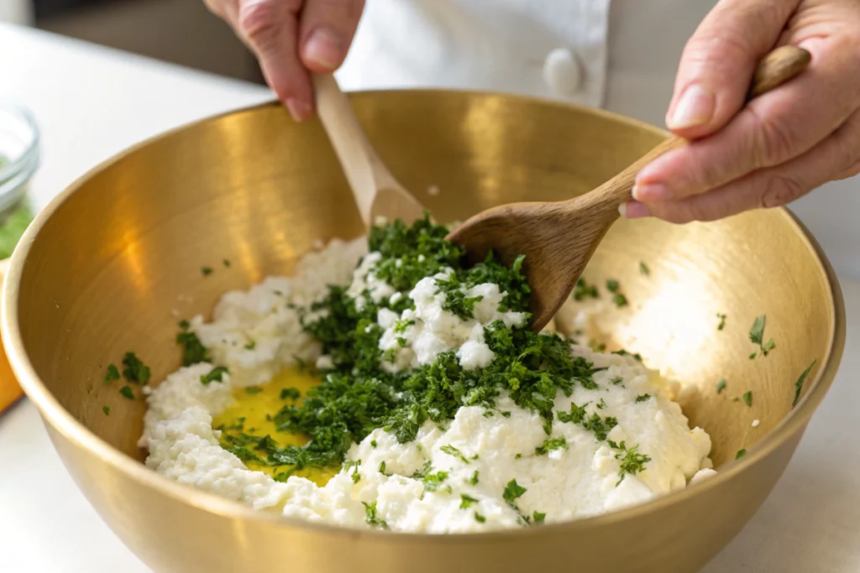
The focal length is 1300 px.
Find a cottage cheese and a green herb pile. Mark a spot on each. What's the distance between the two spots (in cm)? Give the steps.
Cottage cheese: pixel (444, 446), depth ~ 47.1 cm
Green herb pile: pixel (422, 387), depth ~ 50.1 cm
Gap in the image plane ~ 2.1 cm
Depth gap = 50.1 - 47.1 = 3.0 cm
Total distance = sqrt(gap in the image plane**2 + depth gap**2) = sqrt(2.1**2 + 3.0**2) = 3.7 cm
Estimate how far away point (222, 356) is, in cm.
55.7
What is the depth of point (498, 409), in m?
0.481
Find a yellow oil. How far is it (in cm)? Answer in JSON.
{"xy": [262, 426], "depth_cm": 53.5}
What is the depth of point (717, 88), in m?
0.428
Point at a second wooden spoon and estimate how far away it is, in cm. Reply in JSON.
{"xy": [579, 216], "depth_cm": 50.2}
